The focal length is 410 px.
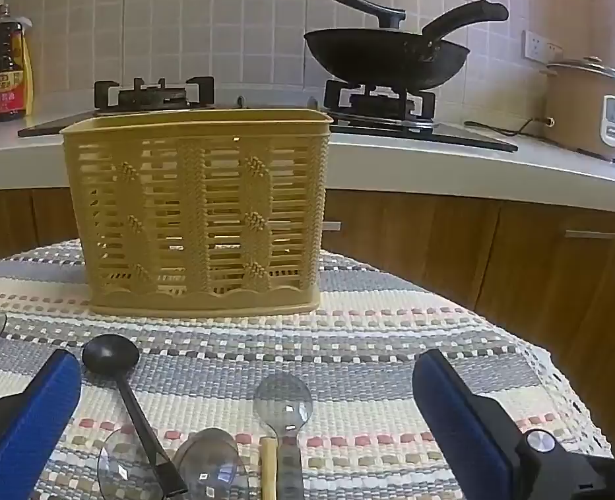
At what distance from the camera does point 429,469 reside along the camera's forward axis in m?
0.19

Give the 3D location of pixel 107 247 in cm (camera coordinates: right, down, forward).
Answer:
(-14.2, -0.1, 26.6)

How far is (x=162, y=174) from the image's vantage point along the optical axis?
246 millimetres

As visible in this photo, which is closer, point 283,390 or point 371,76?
point 283,390

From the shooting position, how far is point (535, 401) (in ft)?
0.75

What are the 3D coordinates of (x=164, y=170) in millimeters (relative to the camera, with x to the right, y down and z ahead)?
(-91, -51, 245)

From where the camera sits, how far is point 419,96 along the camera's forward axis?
0.73 m

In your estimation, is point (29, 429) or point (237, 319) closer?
point (29, 429)

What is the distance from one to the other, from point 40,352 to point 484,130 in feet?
3.27

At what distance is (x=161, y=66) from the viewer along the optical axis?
86.4 centimetres

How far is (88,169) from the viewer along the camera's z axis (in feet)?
0.78

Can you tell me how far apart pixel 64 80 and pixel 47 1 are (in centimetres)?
22.9

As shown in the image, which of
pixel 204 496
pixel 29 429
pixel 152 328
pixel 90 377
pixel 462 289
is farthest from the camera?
pixel 462 289

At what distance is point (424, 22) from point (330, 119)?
878mm

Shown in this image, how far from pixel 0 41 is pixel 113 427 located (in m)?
0.92

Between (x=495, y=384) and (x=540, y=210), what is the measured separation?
36.0 centimetres

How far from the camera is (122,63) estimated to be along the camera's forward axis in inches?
33.10

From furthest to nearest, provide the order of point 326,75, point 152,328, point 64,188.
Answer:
point 326,75 → point 64,188 → point 152,328

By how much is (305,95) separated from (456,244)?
0.59 m

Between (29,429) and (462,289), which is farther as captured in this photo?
(462,289)

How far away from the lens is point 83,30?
78.4 cm

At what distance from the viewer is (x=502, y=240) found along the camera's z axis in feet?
1.70

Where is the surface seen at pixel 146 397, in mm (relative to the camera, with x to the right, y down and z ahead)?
(-94, 89, 218)
